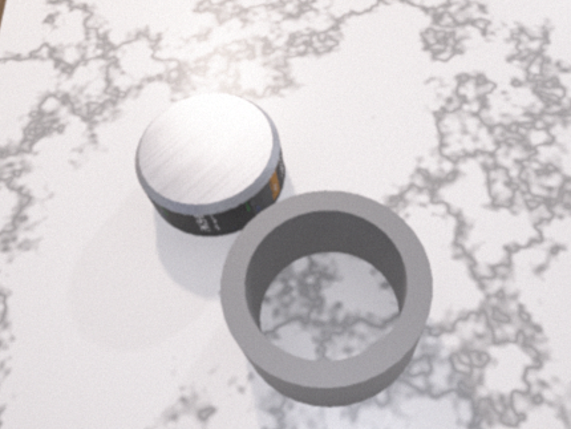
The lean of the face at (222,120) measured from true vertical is 90°.
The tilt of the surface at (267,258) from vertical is 0°.
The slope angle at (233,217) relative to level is 90°.
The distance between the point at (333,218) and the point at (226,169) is 2.7 inches.
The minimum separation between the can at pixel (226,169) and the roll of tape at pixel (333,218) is 0.8 inches.
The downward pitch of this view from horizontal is 59°.
